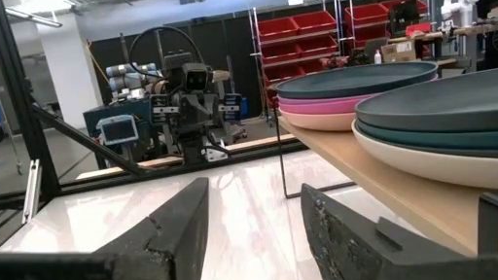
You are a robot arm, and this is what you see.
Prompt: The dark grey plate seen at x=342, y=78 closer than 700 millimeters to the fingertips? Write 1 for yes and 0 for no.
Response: 1

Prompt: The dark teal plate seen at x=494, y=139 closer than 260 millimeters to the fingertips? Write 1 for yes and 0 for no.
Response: 1

